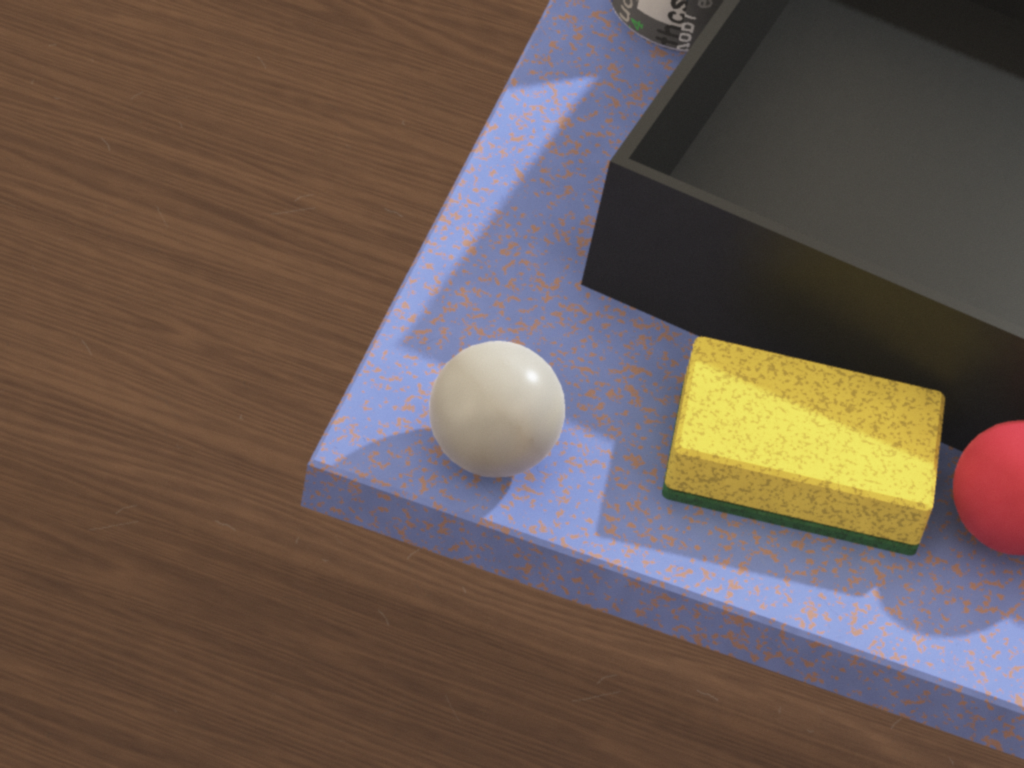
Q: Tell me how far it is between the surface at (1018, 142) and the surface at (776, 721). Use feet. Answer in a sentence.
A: Measured in 3D, the distance from the surface at (1018, 142) to the surface at (776, 721) is 2.7 feet.
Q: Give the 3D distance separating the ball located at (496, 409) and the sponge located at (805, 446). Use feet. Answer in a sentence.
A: Measured point to point, the ball located at (496, 409) and the sponge located at (805, 446) are 0.4 feet apart.
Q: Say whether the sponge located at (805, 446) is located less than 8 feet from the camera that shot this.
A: yes
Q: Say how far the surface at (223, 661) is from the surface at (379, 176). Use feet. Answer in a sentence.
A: In the real scene, the surface at (223, 661) and the surface at (379, 176) are separated by 1.7 feet, point to point.
